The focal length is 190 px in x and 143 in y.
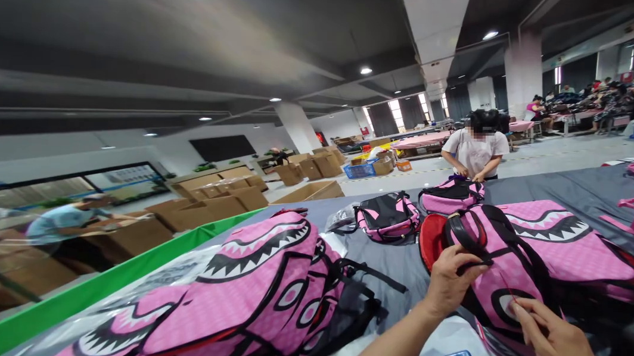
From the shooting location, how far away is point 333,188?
283.3cm

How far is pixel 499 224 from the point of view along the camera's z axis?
29.5 cm

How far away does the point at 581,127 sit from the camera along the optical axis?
273.0 centimetres

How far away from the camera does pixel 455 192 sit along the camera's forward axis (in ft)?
3.227

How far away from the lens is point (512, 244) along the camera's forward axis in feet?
0.810

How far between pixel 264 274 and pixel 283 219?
0.868ft

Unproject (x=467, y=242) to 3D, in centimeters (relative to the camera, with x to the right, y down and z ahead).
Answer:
(27.5, 17.3, 29.0)

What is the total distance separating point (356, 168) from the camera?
16.400ft

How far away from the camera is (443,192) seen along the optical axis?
3.416 feet

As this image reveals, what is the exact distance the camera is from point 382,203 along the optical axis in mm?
1237

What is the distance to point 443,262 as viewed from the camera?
283mm

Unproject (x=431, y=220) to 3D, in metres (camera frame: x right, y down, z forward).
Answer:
(0.304, 0.164, 0.461)

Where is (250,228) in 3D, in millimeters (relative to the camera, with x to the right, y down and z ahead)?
(-239, 267, 943)

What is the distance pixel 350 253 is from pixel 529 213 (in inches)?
36.02
